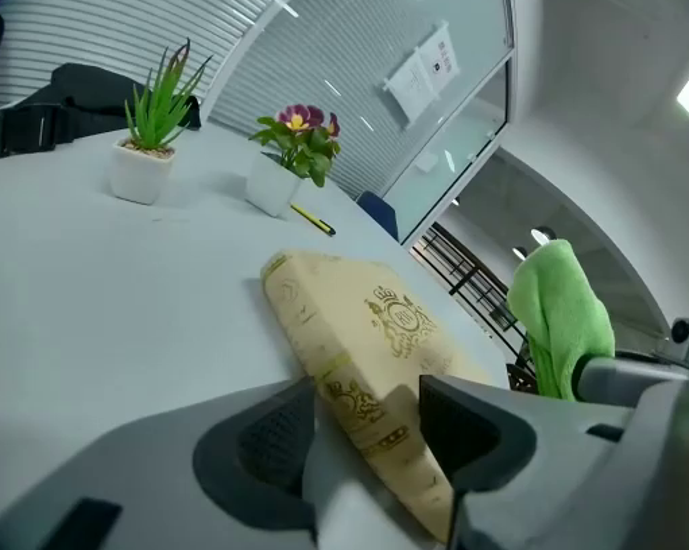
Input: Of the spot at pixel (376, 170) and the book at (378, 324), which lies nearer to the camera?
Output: The book at (378, 324)
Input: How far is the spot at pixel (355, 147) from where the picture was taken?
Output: 899 mm
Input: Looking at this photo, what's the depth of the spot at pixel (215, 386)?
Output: 87 mm
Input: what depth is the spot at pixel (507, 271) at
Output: 3031 mm
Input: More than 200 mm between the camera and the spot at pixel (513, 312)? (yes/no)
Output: No
